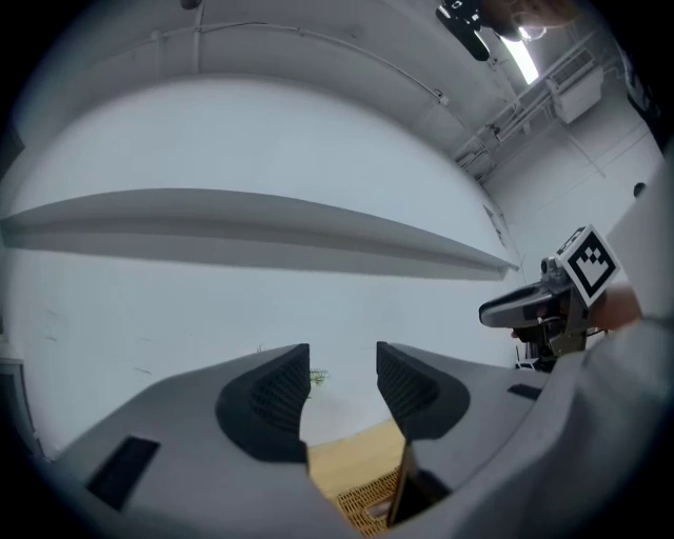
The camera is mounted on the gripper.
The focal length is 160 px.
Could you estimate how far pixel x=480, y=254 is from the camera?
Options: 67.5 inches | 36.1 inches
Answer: 36.1 inches
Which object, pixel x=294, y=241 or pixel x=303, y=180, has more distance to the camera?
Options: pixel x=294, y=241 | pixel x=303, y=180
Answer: pixel x=294, y=241
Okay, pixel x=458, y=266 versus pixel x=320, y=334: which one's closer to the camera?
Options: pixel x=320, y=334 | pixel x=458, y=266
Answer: pixel x=320, y=334
